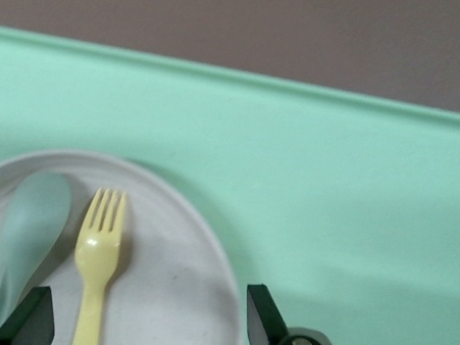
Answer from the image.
1. Would taping a card over the left half of the image leave the fork located at <99, 238> mostly uncovered?
no
2. Turning the image 90 degrees counterclockwise, in which half would the green tray located at <349, 202> land, bottom or top?
top
3. For a narrow frame that holds only half the photo, right or left, which half should go in so the part of the green tray located at <349, 202> is included?
right
